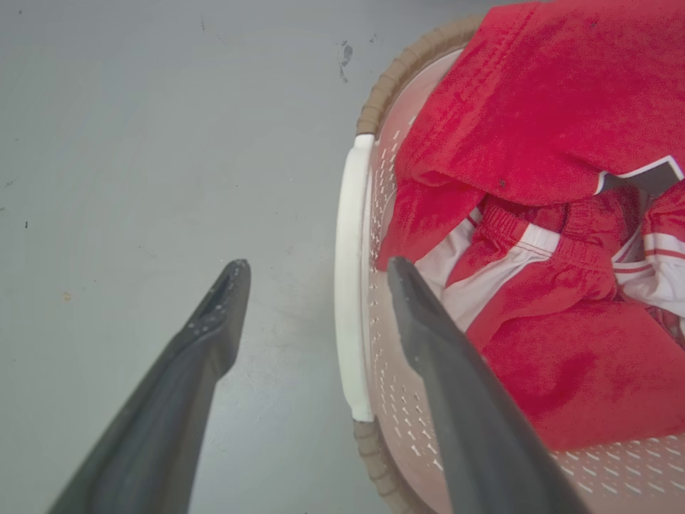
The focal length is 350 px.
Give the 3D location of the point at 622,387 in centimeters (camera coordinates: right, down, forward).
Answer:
(18.7, 8.7, 23.6)

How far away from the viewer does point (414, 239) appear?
0.288 meters

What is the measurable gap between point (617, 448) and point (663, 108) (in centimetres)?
21.8

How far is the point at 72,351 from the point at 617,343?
1.250 feet

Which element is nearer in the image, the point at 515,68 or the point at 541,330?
the point at 515,68

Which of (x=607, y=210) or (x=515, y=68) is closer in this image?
(x=515, y=68)

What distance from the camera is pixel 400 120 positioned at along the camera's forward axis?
0.210 meters

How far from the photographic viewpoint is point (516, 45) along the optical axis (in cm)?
17.3

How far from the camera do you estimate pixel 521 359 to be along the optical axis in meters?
0.258

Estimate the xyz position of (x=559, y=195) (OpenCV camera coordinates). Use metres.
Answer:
(0.148, -0.043, 0.243)

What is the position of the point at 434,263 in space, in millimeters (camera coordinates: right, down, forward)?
(78, 5, 302)

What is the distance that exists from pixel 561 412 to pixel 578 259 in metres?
0.104

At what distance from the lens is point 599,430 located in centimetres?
23.2

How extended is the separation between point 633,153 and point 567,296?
0.100 meters

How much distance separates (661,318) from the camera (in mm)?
246

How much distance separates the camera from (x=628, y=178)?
0.736ft

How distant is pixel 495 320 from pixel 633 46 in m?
0.176

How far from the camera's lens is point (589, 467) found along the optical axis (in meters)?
0.223

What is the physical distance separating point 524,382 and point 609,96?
0.188 m

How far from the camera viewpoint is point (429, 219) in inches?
11.04

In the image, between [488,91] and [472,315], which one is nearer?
[488,91]
